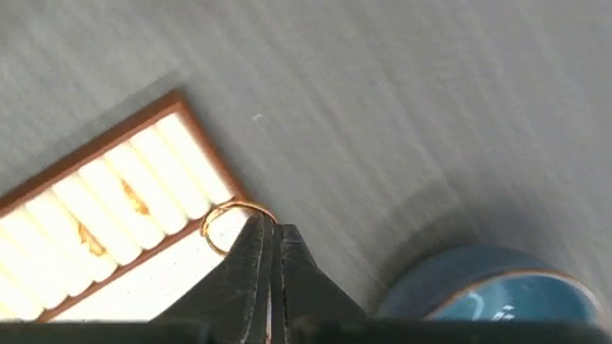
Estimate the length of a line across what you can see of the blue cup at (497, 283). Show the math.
True size: about 10.1 cm
Edge pixels: (398, 281), (584, 286)
Size in the image = sqrt((584 - 398)^2 + (286 - 281)^2) = 186 px
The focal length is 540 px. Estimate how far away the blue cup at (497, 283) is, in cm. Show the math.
Depth = focal length * true size / size in the image = 540 * 10.1 / 186 = 29.3 cm
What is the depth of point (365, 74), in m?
0.291
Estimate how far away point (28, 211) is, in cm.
25.7
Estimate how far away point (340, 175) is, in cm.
31.1
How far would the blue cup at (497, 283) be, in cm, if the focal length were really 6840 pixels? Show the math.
Depth = focal length * true size / size in the image = 6840 * 10.1 / 186 = 371.4 cm
